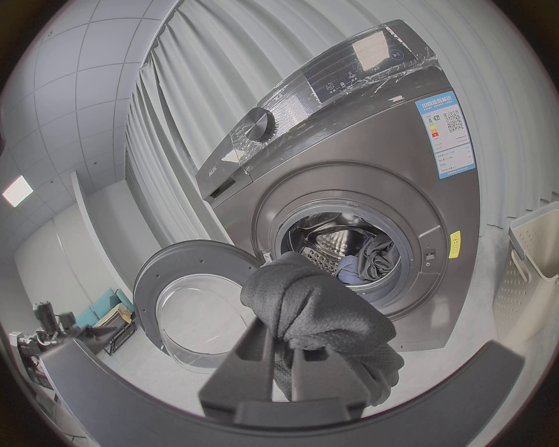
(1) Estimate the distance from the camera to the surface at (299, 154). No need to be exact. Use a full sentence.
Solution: Looking through the camera, the surface at (299, 154) is about 24 centimeters away.
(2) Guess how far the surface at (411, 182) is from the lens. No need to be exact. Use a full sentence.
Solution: The z-distance from the camera to the surface at (411, 182) is 18 centimeters.
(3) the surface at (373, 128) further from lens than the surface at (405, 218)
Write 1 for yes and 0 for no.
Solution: 0
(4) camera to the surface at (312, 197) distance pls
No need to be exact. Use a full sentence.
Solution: The surface at (312, 197) appears at a camera distance of 28 centimeters.
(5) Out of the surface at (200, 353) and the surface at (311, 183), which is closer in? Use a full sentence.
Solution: The nearer to the camera, of the surface at (200, 353) and the surface at (311, 183), is the surface at (311, 183).
